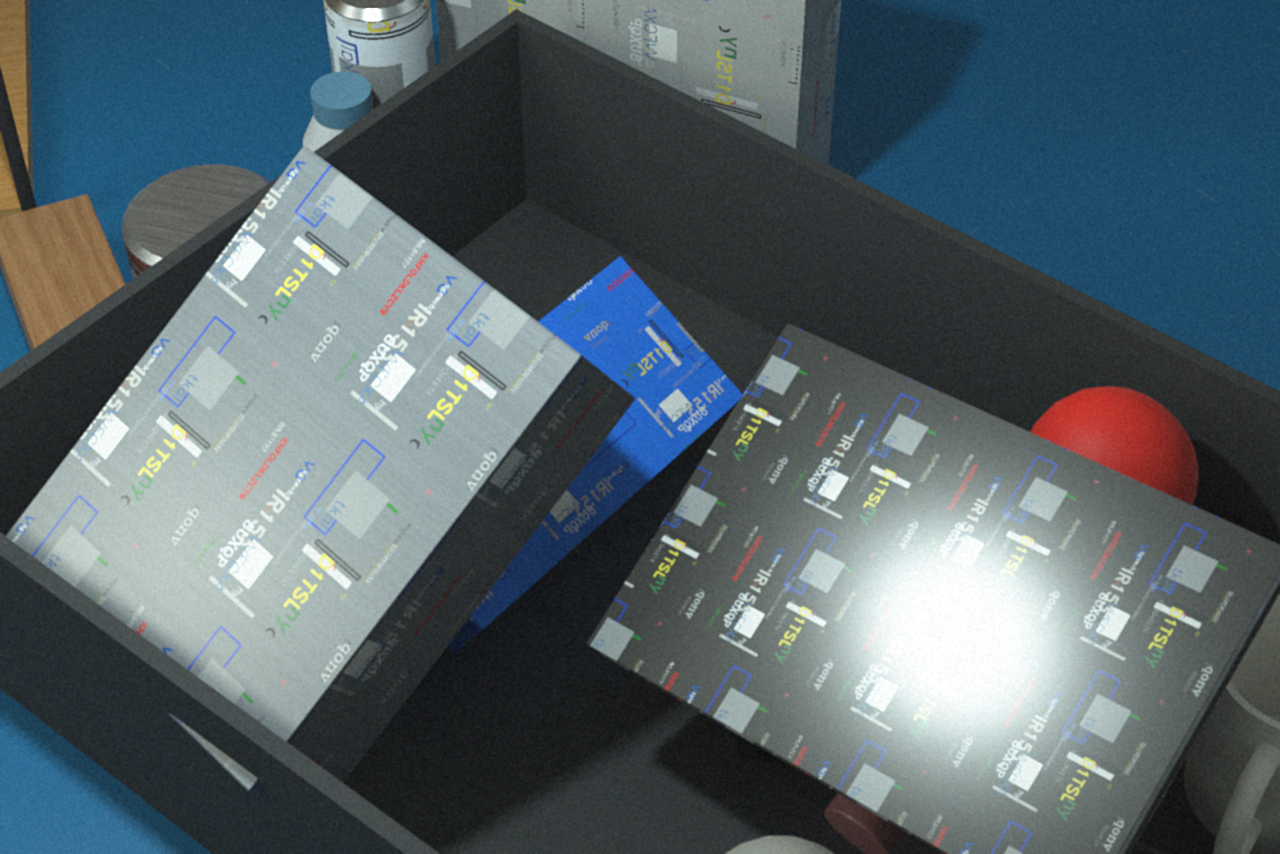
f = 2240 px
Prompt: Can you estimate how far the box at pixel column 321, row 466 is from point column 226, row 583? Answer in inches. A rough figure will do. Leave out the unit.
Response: 2

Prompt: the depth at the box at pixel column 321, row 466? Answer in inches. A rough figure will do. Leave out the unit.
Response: 34

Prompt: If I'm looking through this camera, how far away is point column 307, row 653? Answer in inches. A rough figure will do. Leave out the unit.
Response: 33

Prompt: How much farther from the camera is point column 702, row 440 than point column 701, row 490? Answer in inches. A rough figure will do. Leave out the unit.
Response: 7

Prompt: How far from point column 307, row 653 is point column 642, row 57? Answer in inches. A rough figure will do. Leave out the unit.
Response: 17

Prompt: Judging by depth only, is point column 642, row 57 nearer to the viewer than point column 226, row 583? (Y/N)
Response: N

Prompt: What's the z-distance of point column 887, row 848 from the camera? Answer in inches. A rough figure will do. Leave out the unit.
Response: 34

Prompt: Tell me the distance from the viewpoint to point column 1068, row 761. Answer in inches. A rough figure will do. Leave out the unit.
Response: 32

